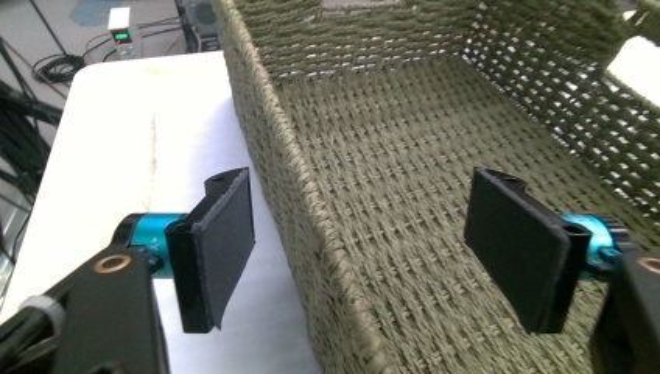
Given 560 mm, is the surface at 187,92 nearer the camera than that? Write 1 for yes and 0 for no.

1

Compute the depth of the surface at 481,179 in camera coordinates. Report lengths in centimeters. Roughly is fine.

approx. 10 cm

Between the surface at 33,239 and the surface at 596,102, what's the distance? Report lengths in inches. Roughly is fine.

approx. 17 in

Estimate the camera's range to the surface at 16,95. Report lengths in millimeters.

approx. 896 mm

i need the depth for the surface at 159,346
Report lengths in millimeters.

approx. 46 mm

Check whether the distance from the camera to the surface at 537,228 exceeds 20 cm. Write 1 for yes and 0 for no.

0

